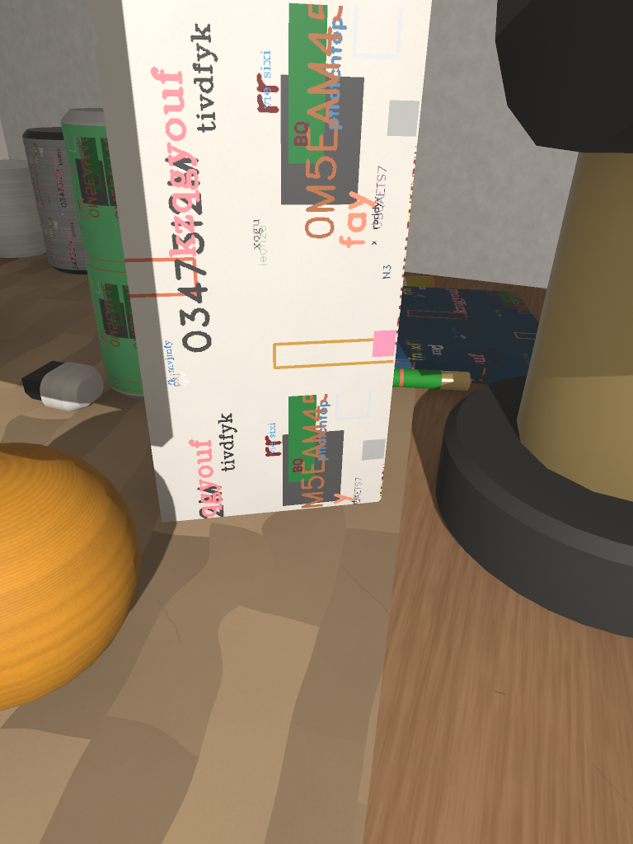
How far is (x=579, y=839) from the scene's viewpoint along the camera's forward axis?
131mm

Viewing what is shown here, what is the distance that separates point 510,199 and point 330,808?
124.44 inches

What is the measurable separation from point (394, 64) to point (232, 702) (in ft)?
0.586

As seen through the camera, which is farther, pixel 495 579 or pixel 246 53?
pixel 495 579

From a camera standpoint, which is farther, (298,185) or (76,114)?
(76,114)

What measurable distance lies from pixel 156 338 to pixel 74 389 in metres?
0.121

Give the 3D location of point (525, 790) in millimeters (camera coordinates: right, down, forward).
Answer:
(51, 90, 140)

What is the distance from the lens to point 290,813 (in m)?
0.133

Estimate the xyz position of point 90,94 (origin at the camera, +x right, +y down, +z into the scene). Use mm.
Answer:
(-1578, -2285, 4009)

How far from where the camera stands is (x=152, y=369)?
18.7 centimetres

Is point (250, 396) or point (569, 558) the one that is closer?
point (569, 558)

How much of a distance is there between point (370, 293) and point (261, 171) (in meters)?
0.051

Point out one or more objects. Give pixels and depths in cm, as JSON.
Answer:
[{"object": "plug", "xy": [64, 385], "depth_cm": 28.0}]

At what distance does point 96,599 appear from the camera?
138 millimetres

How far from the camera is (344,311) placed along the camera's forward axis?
0.189 metres

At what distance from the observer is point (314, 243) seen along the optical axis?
176 mm

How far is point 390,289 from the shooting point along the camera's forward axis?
188 millimetres

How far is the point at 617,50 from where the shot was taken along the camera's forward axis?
13.0 centimetres
